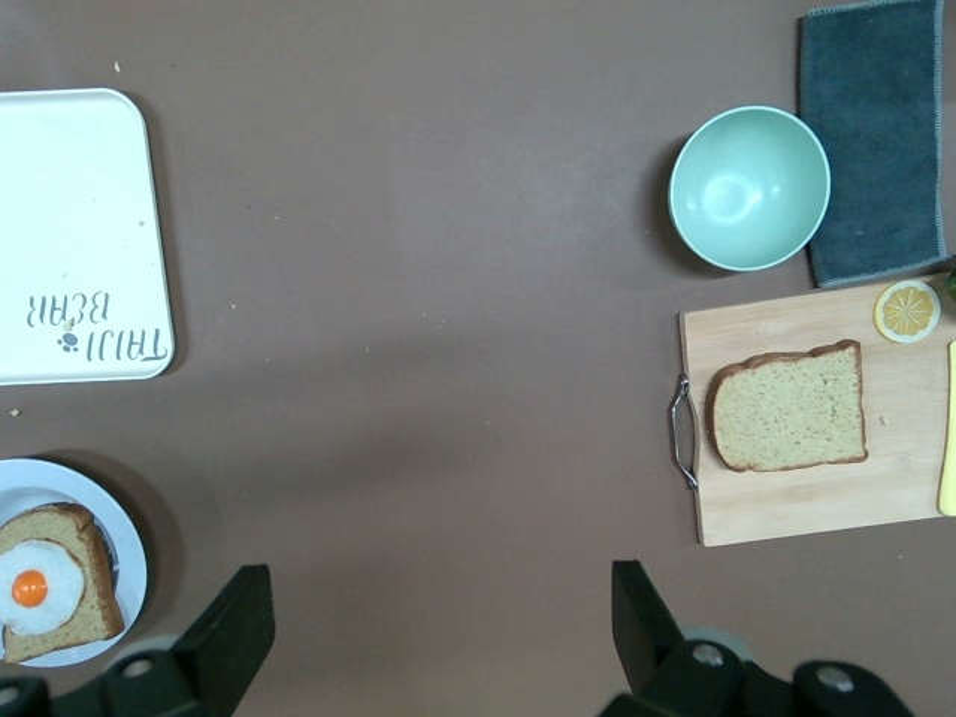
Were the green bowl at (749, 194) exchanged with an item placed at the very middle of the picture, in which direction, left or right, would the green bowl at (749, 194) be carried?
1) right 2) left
2
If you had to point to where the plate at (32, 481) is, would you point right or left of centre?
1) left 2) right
1
